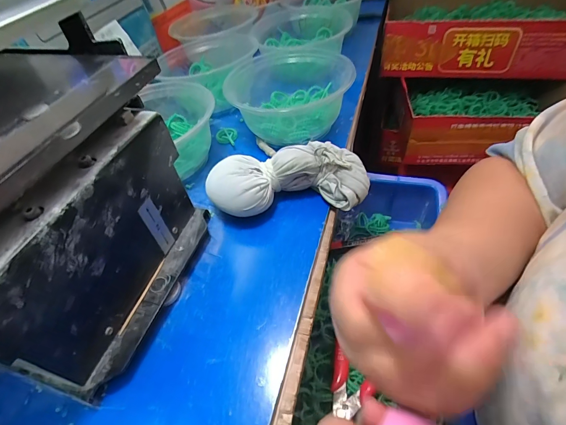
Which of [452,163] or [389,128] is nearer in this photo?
[452,163]

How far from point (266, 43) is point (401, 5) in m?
0.351

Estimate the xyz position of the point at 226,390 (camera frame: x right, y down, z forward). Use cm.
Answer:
(-3.5, 11.0, 19.9)

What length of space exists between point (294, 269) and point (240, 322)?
55mm

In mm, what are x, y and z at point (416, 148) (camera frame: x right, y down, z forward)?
(228, -110, 549)

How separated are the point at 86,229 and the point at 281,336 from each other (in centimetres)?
13.6

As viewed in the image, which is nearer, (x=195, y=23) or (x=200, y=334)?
(x=200, y=334)

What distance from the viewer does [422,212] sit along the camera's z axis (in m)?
0.412

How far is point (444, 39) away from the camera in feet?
1.793

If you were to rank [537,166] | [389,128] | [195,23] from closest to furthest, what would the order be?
[537,166] < [195,23] < [389,128]

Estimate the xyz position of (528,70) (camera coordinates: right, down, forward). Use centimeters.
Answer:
(41.5, -24.1, 54.3)

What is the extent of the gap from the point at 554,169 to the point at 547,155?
0.049 ft

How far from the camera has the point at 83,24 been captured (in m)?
0.172

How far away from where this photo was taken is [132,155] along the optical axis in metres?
0.199

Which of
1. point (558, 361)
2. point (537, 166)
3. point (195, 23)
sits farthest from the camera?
point (195, 23)

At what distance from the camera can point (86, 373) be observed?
0.649 ft

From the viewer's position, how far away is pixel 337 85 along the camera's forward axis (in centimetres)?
36.7

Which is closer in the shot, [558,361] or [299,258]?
[558,361]

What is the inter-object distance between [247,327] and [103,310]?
92 mm

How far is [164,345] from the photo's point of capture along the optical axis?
8.77 inches

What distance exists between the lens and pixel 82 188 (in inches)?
6.74

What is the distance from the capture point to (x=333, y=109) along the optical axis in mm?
327

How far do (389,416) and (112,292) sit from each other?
175mm
